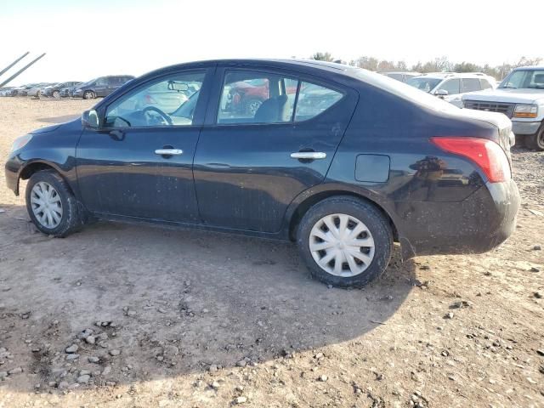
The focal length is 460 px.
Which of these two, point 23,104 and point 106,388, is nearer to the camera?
point 106,388

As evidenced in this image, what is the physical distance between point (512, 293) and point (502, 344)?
0.78 m

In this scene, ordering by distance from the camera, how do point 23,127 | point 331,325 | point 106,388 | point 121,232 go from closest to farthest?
point 106,388 → point 331,325 → point 121,232 → point 23,127

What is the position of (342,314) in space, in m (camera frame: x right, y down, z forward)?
(0.50, 0.78, 3.24)

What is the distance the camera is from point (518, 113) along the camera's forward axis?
31.3ft

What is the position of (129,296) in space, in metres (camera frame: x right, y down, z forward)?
(-1.09, 0.70, 3.50)

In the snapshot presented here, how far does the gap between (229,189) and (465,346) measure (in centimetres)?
206

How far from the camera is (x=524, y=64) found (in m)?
40.7

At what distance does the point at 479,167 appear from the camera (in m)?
3.08

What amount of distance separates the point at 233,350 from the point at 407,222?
151 cm

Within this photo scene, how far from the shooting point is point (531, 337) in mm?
2973

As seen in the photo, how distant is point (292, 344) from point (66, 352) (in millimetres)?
1391

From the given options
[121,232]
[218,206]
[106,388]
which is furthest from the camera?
[121,232]

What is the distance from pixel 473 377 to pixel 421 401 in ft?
1.29

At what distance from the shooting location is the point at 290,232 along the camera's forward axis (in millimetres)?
3768

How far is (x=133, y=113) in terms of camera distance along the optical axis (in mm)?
4250

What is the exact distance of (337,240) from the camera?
3520mm

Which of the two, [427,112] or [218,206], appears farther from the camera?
[218,206]

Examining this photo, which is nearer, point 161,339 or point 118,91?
point 161,339

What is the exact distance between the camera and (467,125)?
3.16 meters

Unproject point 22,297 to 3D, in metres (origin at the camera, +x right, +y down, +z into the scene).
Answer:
(-1.89, 0.71, 3.49)

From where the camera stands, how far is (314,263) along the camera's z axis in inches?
143

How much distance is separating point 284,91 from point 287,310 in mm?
1716
